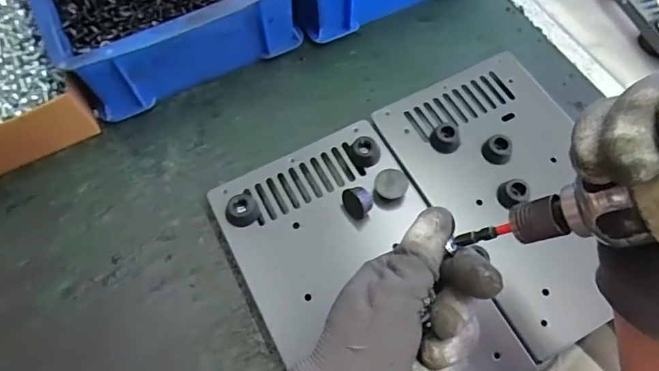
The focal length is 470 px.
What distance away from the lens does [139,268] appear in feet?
1.213

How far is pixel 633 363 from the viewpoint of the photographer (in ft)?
0.743

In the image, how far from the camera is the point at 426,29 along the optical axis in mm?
468

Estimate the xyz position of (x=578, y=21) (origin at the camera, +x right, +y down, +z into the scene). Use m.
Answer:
(0.252, -0.166, 0.472)

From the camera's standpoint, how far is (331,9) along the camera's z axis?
1.423ft

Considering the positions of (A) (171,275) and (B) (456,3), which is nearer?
(A) (171,275)

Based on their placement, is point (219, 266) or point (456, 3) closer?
point (219, 266)

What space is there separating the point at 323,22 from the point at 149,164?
0.205m

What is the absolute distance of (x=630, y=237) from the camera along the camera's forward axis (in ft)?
0.562

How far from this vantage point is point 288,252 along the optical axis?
35.6 cm

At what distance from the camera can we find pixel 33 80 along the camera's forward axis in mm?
378

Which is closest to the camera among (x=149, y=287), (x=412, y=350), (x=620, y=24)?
(x=412, y=350)

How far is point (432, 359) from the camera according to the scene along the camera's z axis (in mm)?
230

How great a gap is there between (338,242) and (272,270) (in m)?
0.053

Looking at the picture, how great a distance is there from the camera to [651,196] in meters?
0.159

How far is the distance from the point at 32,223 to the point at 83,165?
6.1 cm

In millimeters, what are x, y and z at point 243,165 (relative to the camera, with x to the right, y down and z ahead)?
(-74, -17, 407)

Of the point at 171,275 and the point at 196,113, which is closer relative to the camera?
the point at 171,275

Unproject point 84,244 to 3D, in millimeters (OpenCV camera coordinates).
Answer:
(-195, 47, 377)

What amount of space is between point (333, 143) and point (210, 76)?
0.142 metres

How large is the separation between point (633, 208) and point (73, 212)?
0.390 meters

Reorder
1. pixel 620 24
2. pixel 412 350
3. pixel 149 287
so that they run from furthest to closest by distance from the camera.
1. pixel 620 24
2. pixel 149 287
3. pixel 412 350

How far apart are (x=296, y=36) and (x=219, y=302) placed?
10.03 inches
